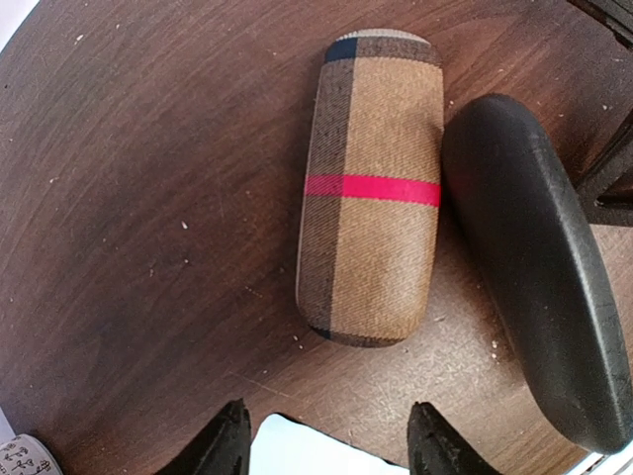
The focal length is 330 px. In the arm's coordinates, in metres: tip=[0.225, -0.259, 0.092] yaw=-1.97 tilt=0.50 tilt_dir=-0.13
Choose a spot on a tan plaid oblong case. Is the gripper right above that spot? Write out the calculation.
Tan plaid oblong case: at (372, 180)
Where the gripper would land: (350, 352)
Offset right in the image: about 0.013 m
Offset up in the image: about 0.083 m
Image right, in the arm's axes = (cos(yaw), sin(yaw)) = (cos(-1.97), sin(-1.97)) = (-0.389, -0.921)
Image up, in the arm's axes = (-sin(yaw), cos(yaw)) = (0.921, -0.389)
Move = offset right * image right + offset up * image up = 0.013 * (-0.389, -0.921) + 0.083 * (0.921, -0.389) = (0.071, -0.044) m
Target = tip + move = (0.225, -0.259) + (0.071, -0.044) = (0.296, -0.303) m
Distance to move = sqrt(0.071^2 + (-0.044)^2) = 0.084 m
Lined up (within 0.02 m)? 0.084 >= 0.02, so no
